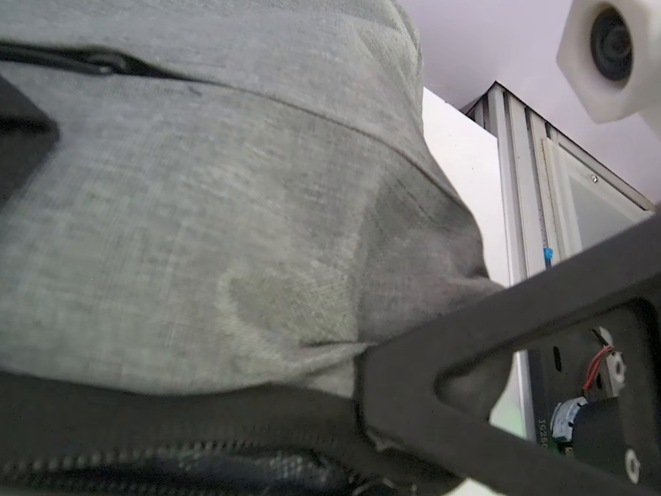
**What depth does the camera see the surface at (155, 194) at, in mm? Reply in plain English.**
The surface at (155, 194) is at a depth of 77 millimetres.

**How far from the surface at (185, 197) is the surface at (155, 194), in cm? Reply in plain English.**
Measured point to point, the surface at (155, 194) and the surface at (185, 197) are 0.5 centimetres apart.

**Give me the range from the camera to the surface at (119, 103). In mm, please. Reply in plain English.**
The estimated depth of the surface at (119, 103) from the camera is 89 millimetres.

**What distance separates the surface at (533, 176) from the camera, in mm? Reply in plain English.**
The depth of the surface at (533, 176) is 352 millimetres.

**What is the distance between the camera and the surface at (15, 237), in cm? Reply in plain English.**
The surface at (15, 237) is at a depth of 7.0 centimetres.

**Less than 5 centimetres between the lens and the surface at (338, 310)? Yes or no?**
no

